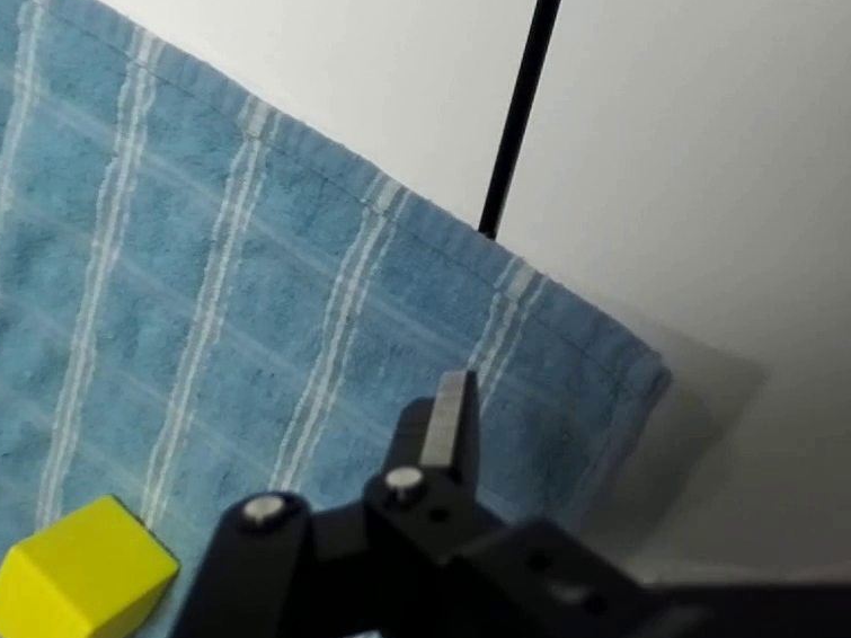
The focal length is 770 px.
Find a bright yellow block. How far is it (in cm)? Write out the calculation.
Position in the image: (80, 581)
Edge pixels: (30, 536), (123, 637)
Apparent size = sqrt((123 - 30)**2 + (637 - 536)**2) = 137 px
Physical size ~ 5.9 cm
Distance from the camera = focal length * physical size / apparent size = 770 * 5.9 / 137 = 33.2 cm
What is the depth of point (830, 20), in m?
0.21
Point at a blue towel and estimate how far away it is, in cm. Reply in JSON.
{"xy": [156, 301], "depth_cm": 32.4}
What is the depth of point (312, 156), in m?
0.28
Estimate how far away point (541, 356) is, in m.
0.26
